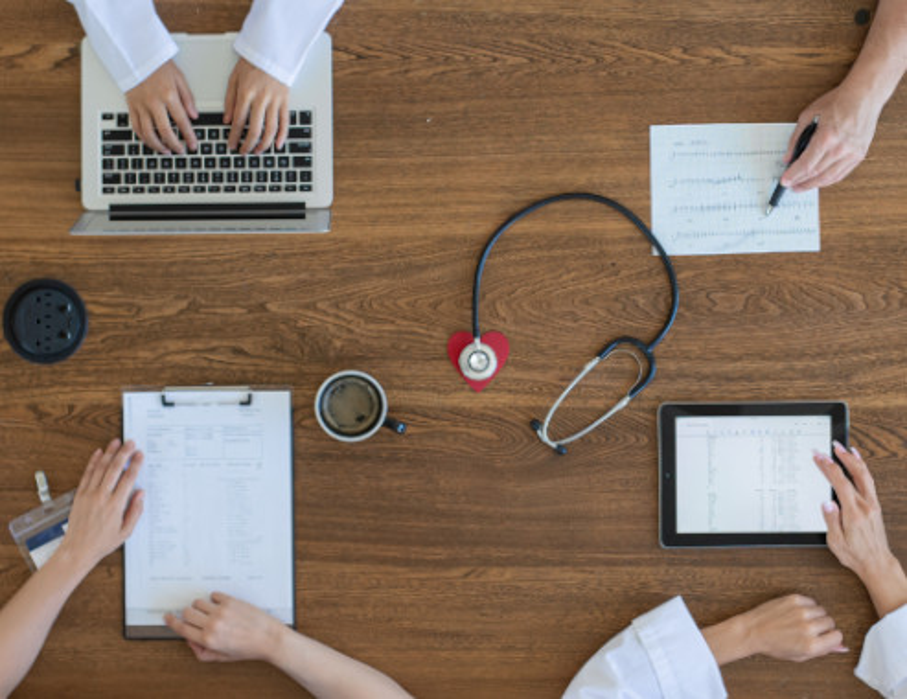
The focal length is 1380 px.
Estimate how far the silver laptop @ x=212, y=166 lies from the laptop keyboard @ x=205, y=162 in the physical scene. (Unit: cm)

1 cm.

The printed form on clipboard @ x=210, y=503 — depth in cm?

179 cm.

For this image, determine the depth of the silver laptop @ x=212, y=166. (Unit: cm)

177 cm.

How far is the laptop keyboard @ x=205, y=162 from me, looking through this camera in cm?

177 cm.

The printed form on clipboard @ x=210, y=503 to the black tablet @ x=746, y=471, how far in cm?

69 cm.

What is the distance between pixel x=655, y=563 and the stethoscope @ x=639, y=350, measured point to point in cm?

28 cm.

How far off is the black tablet @ x=746, y=471 from whoever took this picture in cm?

178 cm.

